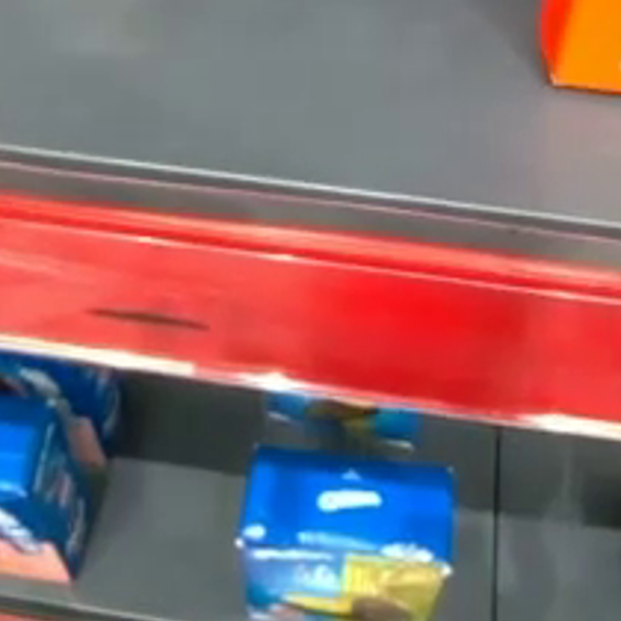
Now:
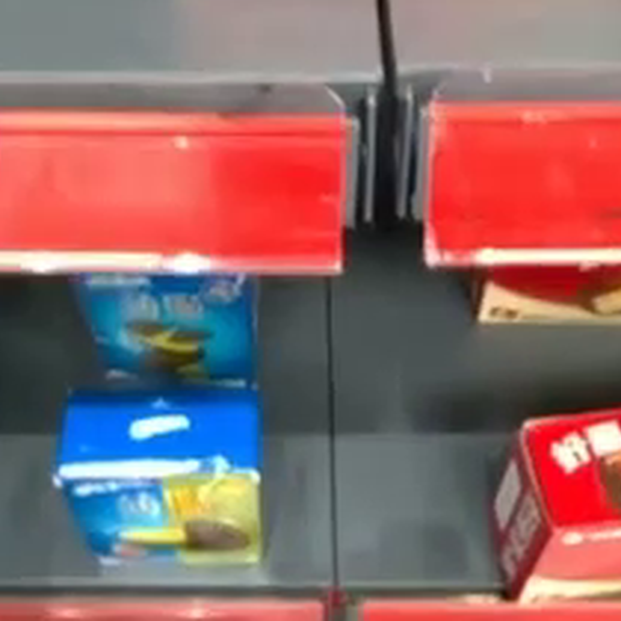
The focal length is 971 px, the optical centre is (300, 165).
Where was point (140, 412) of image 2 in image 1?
[331, 482]
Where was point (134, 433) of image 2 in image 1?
[323, 503]
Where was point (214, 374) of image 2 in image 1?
[381, 432]
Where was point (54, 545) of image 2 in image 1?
[203, 588]
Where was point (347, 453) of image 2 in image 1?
[512, 536]
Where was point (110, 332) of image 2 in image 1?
hidden
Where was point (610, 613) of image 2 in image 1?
out of view
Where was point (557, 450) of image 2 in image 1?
out of view
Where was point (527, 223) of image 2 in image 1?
out of view
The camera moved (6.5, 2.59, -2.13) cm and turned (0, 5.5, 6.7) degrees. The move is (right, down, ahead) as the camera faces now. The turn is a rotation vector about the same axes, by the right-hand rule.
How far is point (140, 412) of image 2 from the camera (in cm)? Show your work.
Same point in image 1: (331, 482)
Lens distortion: small
Corrected for the turn = (331, 482) rotated by (0, -5.5, -6.7) degrees = (275, 482)
Parallax in x = 275 − 140 = 135 px
Pixels from centre = 275 − 300 = -25 px
Depth = (focal length × move right − pixels from centre × move ahead) ÷ parallax = (971 × 6.5 − (-25) × (-2.13)) ÷ 135 = (6311.5 − 53.25) ÷ 135 = 6258.25 ÷ 135 = 46.4 cm
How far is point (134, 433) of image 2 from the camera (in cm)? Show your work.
Same point in image 1: (323, 503)
Lens distortion: small
Corrected for the turn = (323, 503) rotated by (0, -5.5, -6.7) degrees = (269, 504)
Parallax in x = 269 − 134 = 135 px
Pixels from centre = 269 − 300 = -31 px
Depth = (focal length × move right − pixels from centre × move ahead) ÷ parallax = (971 × 6.5 − (-31) × (-2.13)) ÷ 135 = (6311.5 − 66.03) ÷ 135 = 6245.47 ÷ 135 = 46.3 cm
